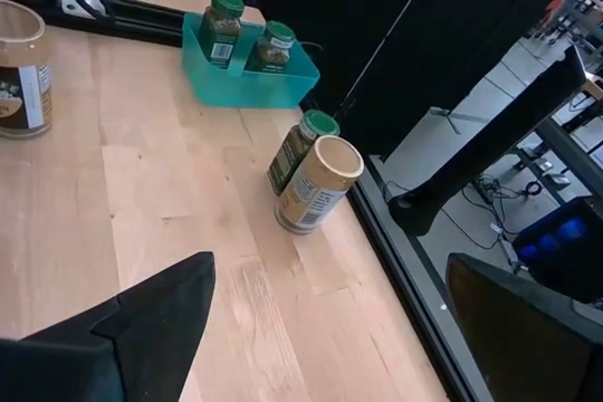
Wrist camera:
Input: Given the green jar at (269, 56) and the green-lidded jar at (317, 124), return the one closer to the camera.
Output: the green-lidded jar
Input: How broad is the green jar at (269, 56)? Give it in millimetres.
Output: approximately 49 mm
